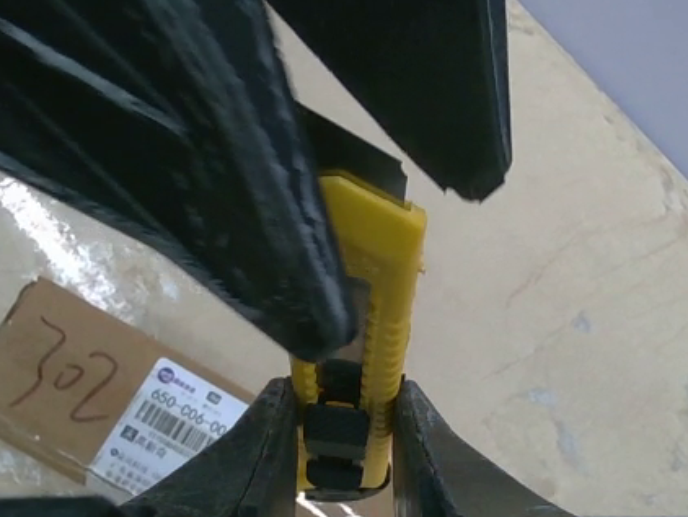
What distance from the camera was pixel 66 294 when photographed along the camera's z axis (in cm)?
32.7

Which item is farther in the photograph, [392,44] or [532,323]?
[532,323]

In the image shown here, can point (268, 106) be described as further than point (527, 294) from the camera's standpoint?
No

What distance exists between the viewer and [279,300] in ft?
0.281

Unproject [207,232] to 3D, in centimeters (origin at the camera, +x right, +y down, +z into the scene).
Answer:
(-1.8, -0.3, 8.4)

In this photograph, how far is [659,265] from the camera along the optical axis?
1.680 ft

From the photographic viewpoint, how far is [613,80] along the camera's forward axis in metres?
0.549

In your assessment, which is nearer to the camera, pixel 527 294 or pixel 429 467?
pixel 429 467

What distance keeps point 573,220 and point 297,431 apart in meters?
0.427

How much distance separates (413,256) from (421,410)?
3.6 cm

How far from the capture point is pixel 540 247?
0.490 meters

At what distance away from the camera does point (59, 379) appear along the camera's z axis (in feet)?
1.021

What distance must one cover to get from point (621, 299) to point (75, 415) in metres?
0.395

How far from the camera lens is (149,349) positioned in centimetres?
32.6

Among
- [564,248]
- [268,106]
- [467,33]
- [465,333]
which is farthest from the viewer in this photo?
[564,248]

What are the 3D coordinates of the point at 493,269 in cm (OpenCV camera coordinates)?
(11.0, 0.9, 47.4)

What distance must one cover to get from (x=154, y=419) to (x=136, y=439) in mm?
13

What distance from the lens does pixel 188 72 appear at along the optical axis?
0.224 feet

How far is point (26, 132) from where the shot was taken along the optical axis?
0.082 meters

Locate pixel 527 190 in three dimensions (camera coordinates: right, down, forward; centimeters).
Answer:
(14.3, -5.3, 50.5)

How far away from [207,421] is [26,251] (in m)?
0.172

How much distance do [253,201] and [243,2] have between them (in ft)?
0.070

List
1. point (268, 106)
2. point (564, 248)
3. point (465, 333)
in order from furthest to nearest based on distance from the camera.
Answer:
1. point (564, 248)
2. point (465, 333)
3. point (268, 106)
